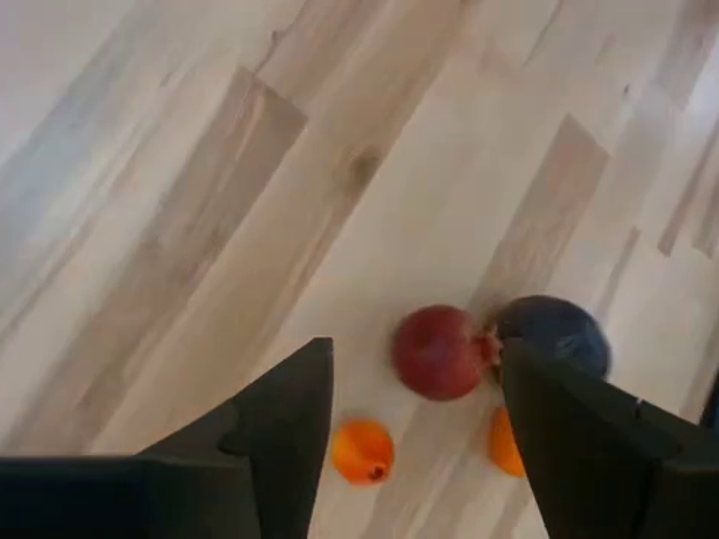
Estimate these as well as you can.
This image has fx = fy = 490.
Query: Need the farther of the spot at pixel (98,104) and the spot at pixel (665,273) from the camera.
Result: spot at pixel (665,273)
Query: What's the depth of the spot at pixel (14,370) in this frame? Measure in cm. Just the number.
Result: 19.9
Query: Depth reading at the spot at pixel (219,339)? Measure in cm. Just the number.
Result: 22.8
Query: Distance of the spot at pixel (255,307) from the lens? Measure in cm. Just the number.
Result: 23.4
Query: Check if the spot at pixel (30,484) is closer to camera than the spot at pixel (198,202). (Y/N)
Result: Y.
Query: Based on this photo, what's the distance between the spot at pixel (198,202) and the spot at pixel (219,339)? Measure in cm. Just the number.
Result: 6.3
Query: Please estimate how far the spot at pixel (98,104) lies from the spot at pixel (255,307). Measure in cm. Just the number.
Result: 11.0
